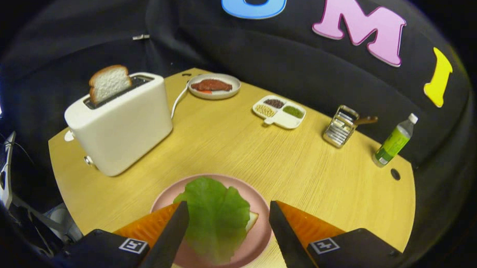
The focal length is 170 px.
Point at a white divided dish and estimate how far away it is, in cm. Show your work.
Pixel: (282, 119)
Opposite edges: (254, 104), (303, 120)
Size in the image = sqrt((303 - 254)^2 + (120 - 104)^2) = 52 px
Actual size ≈ 15.8 cm
Depth = focal length * actual size / size in the image = 170 * 15.8 / 52 = 51.7 cm
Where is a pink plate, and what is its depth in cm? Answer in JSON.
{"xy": [257, 239], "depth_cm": 22.0}
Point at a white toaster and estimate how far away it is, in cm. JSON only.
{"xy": [119, 128], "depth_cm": 24.0}
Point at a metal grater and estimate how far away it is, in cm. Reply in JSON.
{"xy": [340, 129], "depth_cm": 40.3}
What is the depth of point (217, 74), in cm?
64.0
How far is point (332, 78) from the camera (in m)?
0.493
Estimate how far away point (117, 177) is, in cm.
28.0
